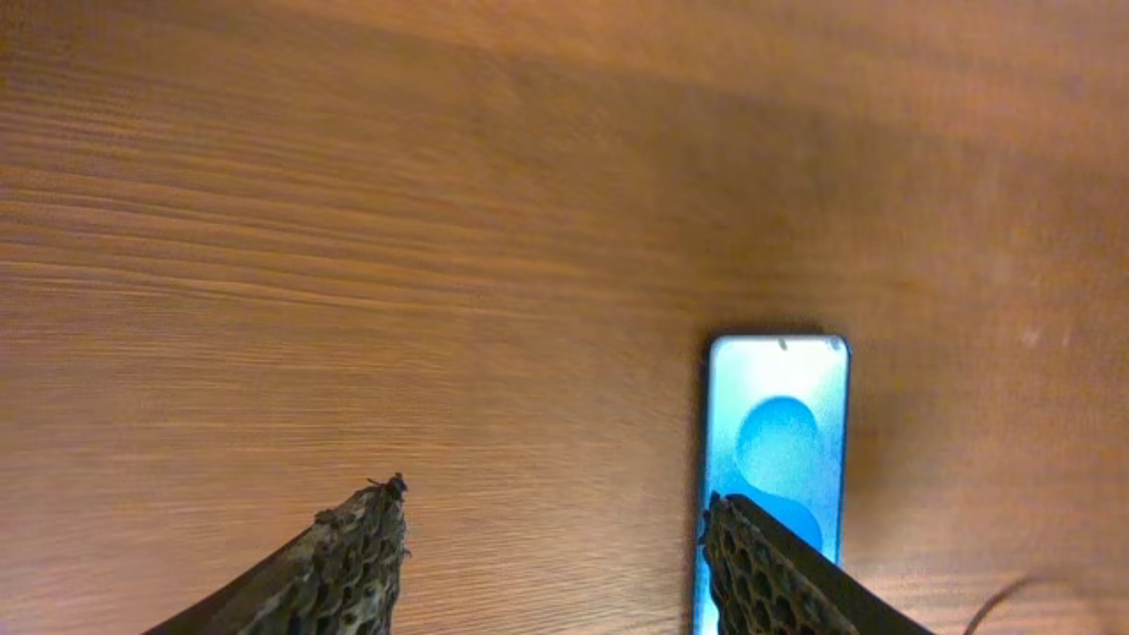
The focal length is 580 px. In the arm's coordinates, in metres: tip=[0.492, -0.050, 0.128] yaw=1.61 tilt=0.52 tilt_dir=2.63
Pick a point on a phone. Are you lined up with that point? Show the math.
Phone: pixel (778, 376)
Where the gripper would land: (463, 397)
Gap right in the image ≈ 0.141 m
Gap up in the image ≈ 0.005 m
Image right, in the arm's axes = (cos(yaw), sin(yaw)) = (cos(1.61), sin(1.61)) = (-0.039, 0.999)
Image up, in the arm's axes = (-sin(yaw), cos(yaw)) = (-0.999, -0.039)
Move = gap right × image right + gap up × image up = 0.141 × (-0.039, 0.999) + 0.005 × (-0.999, -0.039) = (-0.010, 0.141) m
Goal = tip + move = (0.492, -0.050) + (-0.010, 0.141) = (0.482, 0.091) m
Distance to move = √((-0.010)² + 0.141²) = 0.141 m
Lined up (within 0.02 m)? 0.141 ≥ 0.02, so no
